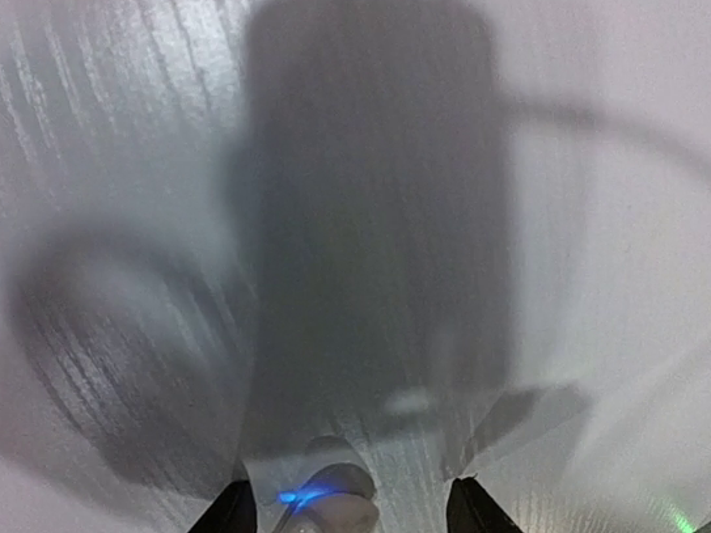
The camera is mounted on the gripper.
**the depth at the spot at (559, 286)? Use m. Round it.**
Looks like 0.08 m.

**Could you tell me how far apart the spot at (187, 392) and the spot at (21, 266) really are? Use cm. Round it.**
approx 4 cm

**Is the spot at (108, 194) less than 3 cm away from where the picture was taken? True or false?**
False

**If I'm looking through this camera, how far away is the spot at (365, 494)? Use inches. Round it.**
About 4 in.

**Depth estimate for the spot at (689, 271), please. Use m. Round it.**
0.09 m, roughly.

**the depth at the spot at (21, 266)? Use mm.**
Around 62 mm.

